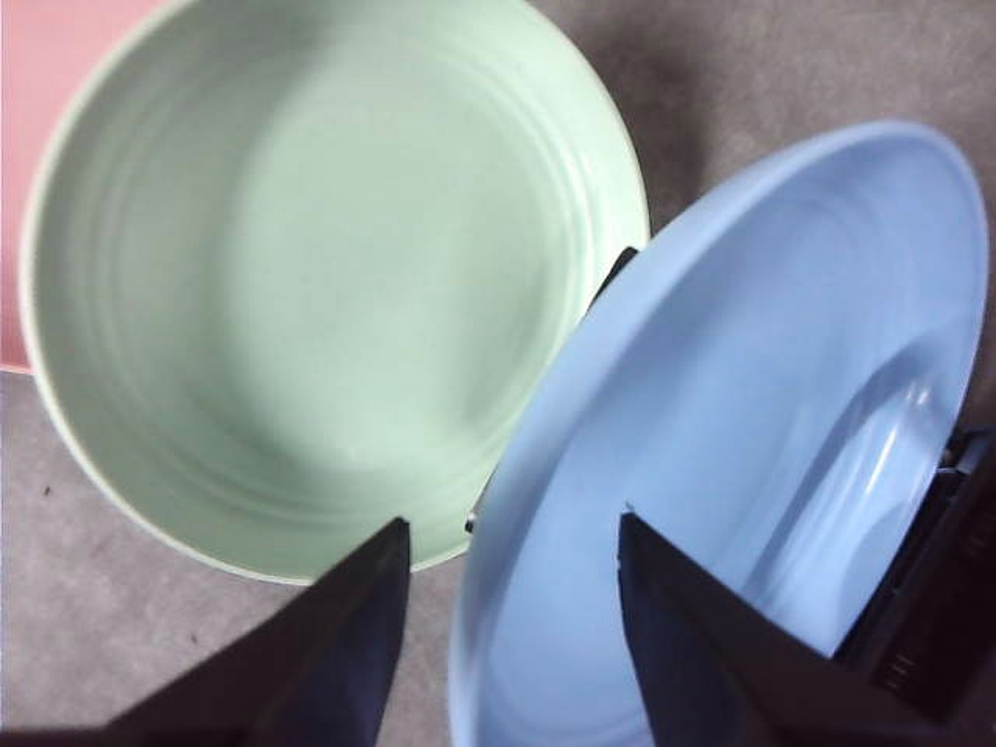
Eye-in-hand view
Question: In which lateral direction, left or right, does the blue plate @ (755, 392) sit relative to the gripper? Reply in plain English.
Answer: Relative to my fingers, the blue plate @ (755, 392) is on my right.

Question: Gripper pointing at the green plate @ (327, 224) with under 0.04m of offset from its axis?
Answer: No

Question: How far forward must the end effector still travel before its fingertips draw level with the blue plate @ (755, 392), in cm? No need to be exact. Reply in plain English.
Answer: Looking down the gripper's axis, the fingertips are behind the blue plate @ (755, 392) by 8cm.

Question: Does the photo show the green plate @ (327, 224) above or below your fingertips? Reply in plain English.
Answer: In the photo, the green plate @ (327, 224) is above the fingertips.

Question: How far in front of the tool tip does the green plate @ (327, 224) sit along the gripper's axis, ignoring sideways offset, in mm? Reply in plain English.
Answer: For the fingertips to be even with the green plate @ (327, 224), the arm must advance 123mm.

